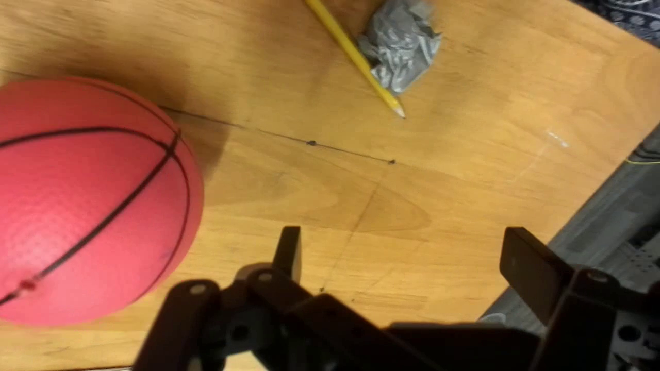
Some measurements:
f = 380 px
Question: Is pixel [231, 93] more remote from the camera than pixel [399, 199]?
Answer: Nope.

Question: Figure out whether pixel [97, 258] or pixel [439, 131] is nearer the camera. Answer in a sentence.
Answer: Between pixel [439, 131] and pixel [97, 258], the one more in the foreground is pixel [97, 258].

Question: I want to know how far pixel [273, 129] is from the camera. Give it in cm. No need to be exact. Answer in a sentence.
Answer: Pixel [273, 129] appears at a camera distance of 26cm.

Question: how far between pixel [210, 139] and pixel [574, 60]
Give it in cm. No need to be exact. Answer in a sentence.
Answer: The 3D distance between pixel [210, 139] and pixel [574, 60] comes to 27cm.

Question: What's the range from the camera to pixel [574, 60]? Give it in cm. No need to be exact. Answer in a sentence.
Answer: In camera coordinates, pixel [574, 60] has a depth of 28cm.

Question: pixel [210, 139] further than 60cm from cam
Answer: Nope.

